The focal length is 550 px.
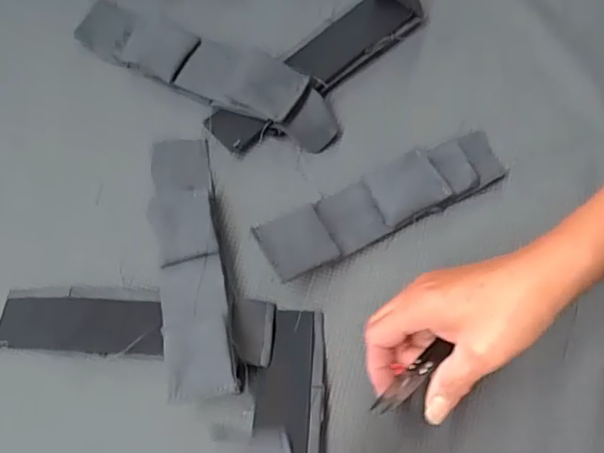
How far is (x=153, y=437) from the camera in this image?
15.92 inches

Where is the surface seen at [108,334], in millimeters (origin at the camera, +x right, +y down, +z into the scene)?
(-139, 78, 391)

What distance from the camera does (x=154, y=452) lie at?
401mm

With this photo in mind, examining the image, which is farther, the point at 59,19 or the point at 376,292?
the point at 59,19

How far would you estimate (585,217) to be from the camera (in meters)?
0.307

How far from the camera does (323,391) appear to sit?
0.383 m

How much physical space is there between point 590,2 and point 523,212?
0.787ft

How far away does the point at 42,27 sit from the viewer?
477 millimetres

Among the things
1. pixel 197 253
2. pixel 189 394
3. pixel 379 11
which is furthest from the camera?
pixel 379 11

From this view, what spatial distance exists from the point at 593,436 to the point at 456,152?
0.723 feet

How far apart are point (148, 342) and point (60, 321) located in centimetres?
6.9

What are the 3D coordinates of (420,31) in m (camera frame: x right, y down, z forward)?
(0.099, -0.163, 0.459)

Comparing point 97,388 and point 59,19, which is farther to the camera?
point 59,19

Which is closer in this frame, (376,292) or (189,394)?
(189,394)

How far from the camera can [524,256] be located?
308 mm

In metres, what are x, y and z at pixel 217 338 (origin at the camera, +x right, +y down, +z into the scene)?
(-0.055, 0.074, 0.360)

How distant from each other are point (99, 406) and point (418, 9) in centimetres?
39.7

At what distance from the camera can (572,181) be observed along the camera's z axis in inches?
16.84

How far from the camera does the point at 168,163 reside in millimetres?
425

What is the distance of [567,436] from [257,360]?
221mm

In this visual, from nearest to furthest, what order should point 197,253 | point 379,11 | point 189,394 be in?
1. point 189,394
2. point 197,253
3. point 379,11

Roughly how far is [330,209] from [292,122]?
0.238ft

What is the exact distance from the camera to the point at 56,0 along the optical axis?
18.83 inches
